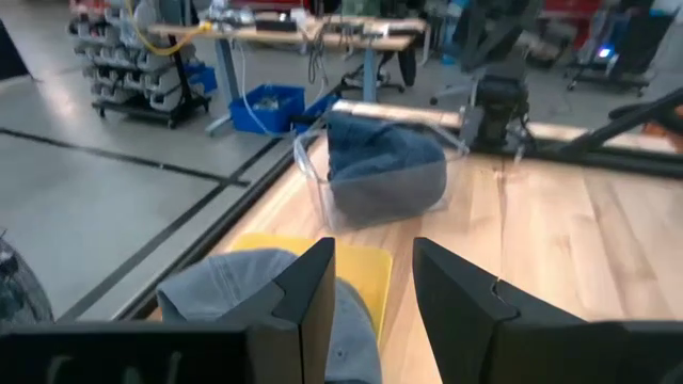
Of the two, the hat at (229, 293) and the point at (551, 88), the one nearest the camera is the hat at (229, 293).
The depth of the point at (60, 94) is 12.4 ft.
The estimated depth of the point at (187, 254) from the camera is 1.6 ft.
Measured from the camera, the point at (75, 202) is 7.0 ft away.
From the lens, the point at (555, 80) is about 12.1 ft away.
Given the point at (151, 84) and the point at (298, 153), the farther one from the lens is the point at (151, 84).
